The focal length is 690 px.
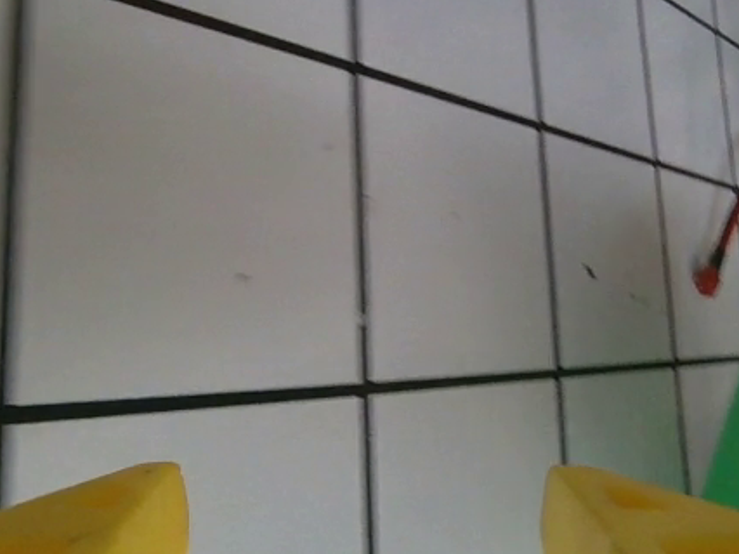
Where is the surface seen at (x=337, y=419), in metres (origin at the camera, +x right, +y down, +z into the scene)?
(-0.009, 0.040, 0.197)

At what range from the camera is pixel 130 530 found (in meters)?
0.074

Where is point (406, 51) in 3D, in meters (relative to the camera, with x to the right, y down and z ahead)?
(0.013, -0.077, 0.232)

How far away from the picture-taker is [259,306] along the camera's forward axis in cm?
18.3

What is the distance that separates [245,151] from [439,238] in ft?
0.257

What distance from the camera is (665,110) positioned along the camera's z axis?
14.24 inches

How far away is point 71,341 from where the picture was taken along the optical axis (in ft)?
0.492

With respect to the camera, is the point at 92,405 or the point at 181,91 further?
the point at 181,91

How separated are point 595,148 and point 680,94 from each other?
4.19 inches

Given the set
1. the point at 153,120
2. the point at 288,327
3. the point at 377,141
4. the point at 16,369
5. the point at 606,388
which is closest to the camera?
the point at 16,369

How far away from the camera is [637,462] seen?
0.998 feet

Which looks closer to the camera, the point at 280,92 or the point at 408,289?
the point at 280,92

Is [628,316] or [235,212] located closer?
[235,212]

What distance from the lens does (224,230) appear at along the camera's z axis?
178 millimetres

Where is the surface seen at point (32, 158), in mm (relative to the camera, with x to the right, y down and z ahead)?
(-74, -26, 148)

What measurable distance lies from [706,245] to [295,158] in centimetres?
27.6

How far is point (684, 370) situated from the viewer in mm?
343

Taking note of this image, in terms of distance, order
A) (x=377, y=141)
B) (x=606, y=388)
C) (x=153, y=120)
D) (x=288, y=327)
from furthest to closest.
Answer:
(x=606, y=388) → (x=377, y=141) → (x=288, y=327) → (x=153, y=120)

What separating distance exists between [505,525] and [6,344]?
6.82 inches

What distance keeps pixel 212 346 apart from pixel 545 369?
0.142 metres

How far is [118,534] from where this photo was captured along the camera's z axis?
2.82 inches

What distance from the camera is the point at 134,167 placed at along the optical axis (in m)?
0.163

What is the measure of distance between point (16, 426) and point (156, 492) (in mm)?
76
